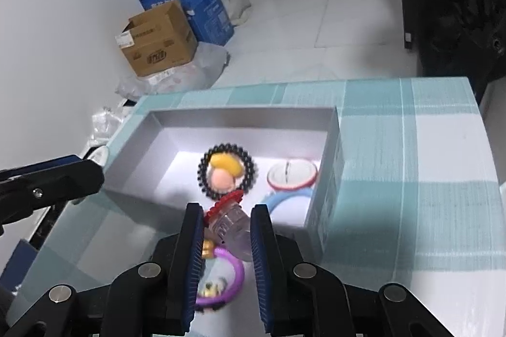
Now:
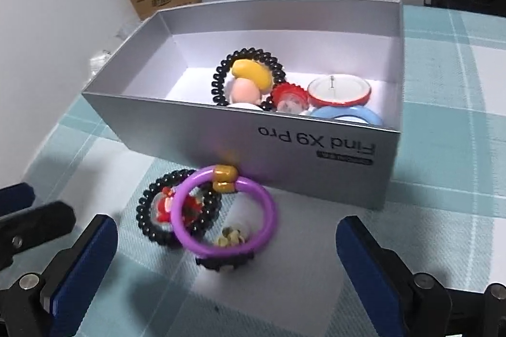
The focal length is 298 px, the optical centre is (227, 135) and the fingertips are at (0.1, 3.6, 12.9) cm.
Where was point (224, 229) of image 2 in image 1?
[207, 284]
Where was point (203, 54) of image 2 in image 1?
[190, 142]
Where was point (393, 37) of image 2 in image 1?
[329, 133]
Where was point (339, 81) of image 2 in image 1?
[293, 166]
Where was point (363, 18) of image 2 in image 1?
[306, 120]
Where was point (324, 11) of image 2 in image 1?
[278, 115]
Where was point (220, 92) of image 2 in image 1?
[204, 179]
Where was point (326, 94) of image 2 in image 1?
[281, 179]
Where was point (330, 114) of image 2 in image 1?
[281, 198]
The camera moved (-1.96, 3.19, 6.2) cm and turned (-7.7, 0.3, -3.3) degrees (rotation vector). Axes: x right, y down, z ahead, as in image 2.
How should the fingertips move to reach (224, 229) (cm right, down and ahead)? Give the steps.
Match in image 1: (207, 284)
Lens distortion: too large to triangulate
Depth ≈ 14.7 cm
Right of the camera ≈ -0.1 cm
Down from the camera ≈ 4.8 cm
Offset = (right, down, depth) − fingertips = (-0.1, 4.8, 14.7) − (0.1, 3.6, 12.9) = (-0.2, 1.2, 1.8) cm
Would the fingertips close on that exact spot? maybe
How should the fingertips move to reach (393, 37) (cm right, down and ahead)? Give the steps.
Match in image 1: (329, 133)
Lens distortion: too large to triangulate
Depth ≈ 15.1 cm
Right of the camera ≈ 9.9 cm
Down from the camera ≈ -5.9 cm
Offset = (right, down, depth) − fingertips = (9.9, -5.9, 15.1) − (0.1, 3.6, 12.9) = (9.8, -9.5, 2.2) cm
Would the fingertips close on that exact spot? no
